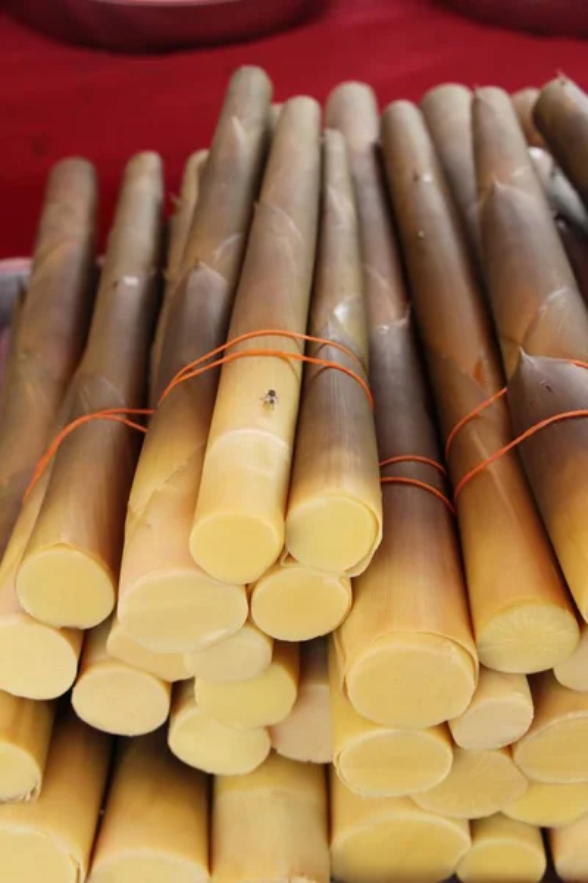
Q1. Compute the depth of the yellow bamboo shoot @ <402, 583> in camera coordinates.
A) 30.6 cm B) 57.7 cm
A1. B) 57.7 cm

